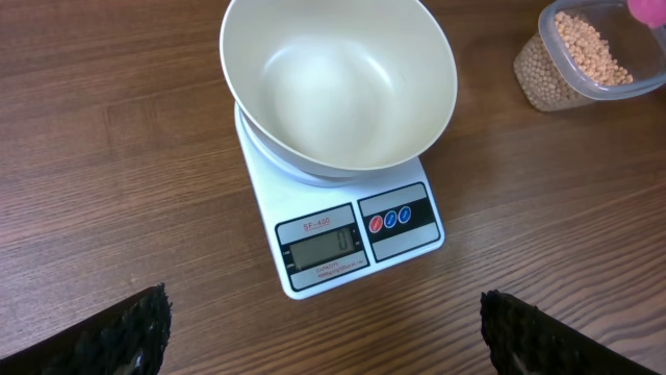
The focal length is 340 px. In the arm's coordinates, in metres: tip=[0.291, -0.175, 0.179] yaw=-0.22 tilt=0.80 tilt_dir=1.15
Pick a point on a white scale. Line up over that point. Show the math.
White scale: at (352, 228)
Going straight down, the gripper lands at: (283, 302)
Offset right in the image ≈ 0.052 m
Offset up in the image ≈ 0.060 m
Image right, in the arm's axes = (cos(yaw), sin(yaw)) = (cos(-0.22), sin(-0.22)) = (0.976, -0.218)
Image up, in the arm's axes = (-sin(yaw), cos(yaw)) = (0.218, 0.976)
Move = offset right × image right + offset up × image up = 0.052 × (0.976, -0.218) + 0.060 × (0.218, 0.976) = (0.064, 0.047) m
Target = tip + move = (0.291, -0.175) + (0.064, 0.047) = (0.355, -0.128) m
Length of the move = √(0.064² + 0.047²) = 0.079 m
Lined up before moving (within 0.02 m)? 0.079 ≥ 0.02, so no
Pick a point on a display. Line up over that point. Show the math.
Display: at (327, 246)
Going straight down, the gripper lands at: (283, 302)
Offset right in the image ≈ 0.032 m
Offset up in the image ≈ 0.044 m
Image right, in the arm's axes = (cos(yaw), sin(yaw)) = (cos(-0.22), sin(-0.22)) = (0.976, -0.218)
Image up, in the arm's axes = (-sin(yaw), cos(yaw)) = (0.218, 0.976)
Move = offset right × image right + offset up × image up = 0.032 × (0.976, -0.218) + 0.044 × (0.218, 0.976) = (0.041, 0.036) m
Target = tip + move = (0.291, -0.175) + (0.041, 0.036) = (0.332, -0.139) m
Length of the move = √(0.041² + 0.036²) = 0.055 m
Lined up before moving (within 0.02 m)? 0.055 ≥ 0.02, so no
